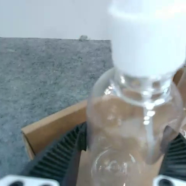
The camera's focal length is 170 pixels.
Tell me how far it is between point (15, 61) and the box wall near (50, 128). around 15.1 centimetres
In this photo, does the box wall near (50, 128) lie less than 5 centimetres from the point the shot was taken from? no
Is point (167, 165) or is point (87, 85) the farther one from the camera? point (87, 85)
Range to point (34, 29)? around 27.0 centimetres
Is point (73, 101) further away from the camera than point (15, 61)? no
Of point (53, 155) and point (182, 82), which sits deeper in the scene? point (182, 82)
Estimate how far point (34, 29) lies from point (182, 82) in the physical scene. around 22.1 centimetres
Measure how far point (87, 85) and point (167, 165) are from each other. around 13.3 centimetres
